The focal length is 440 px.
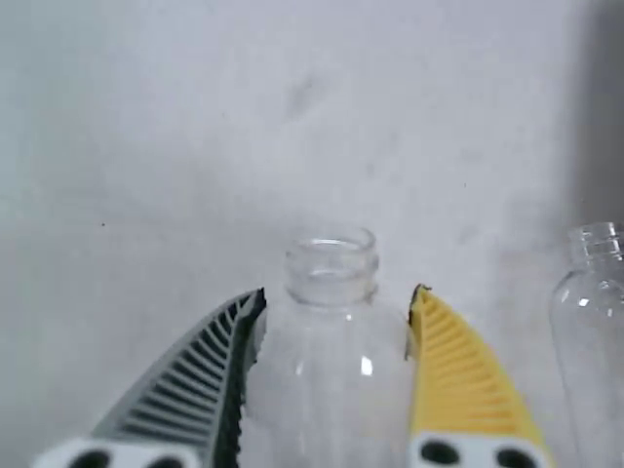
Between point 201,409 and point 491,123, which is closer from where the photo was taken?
point 201,409

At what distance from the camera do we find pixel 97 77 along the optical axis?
0.620 ft

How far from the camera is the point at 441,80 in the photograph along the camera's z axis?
188 mm

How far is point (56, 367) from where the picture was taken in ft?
0.550

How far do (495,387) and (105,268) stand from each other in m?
0.147

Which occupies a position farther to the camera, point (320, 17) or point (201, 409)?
point (320, 17)

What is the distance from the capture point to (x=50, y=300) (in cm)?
17.2

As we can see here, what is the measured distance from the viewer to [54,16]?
7.64 inches

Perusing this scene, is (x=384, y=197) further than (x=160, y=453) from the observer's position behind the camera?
Yes

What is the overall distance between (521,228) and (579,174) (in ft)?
0.112

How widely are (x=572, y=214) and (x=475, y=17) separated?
0.309ft

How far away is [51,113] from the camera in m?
0.186

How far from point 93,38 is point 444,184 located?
6.43 inches

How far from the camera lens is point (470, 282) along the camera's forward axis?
173 mm

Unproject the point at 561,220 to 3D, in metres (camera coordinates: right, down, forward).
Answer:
(0.099, -0.006, 0.177)

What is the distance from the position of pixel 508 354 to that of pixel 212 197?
131 millimetres

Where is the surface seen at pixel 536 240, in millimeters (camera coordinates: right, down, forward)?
(89, 2, 176)

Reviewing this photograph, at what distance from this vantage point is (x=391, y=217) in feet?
0.582

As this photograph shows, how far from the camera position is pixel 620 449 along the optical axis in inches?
6.37

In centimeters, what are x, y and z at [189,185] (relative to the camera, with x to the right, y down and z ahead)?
(-5.1, -2.0, 18.0)

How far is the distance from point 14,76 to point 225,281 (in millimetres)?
129
